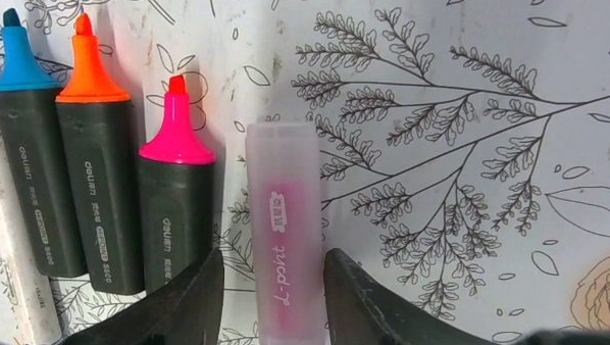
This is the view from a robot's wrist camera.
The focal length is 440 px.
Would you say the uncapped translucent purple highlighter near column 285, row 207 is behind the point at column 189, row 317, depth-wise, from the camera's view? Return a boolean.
True
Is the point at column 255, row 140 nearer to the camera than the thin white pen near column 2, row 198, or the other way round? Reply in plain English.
I'd say the point at column 255, row 140.
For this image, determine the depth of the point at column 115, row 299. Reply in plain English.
It's roughly 0.177 meters from the lens.
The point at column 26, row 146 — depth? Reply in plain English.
I'd say 0.152 meters.
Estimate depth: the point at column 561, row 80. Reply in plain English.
It's roughly 0.127 meters from the lens.
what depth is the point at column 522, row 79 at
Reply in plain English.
The point at column 522, row 79 sits about 0.129 meters away.
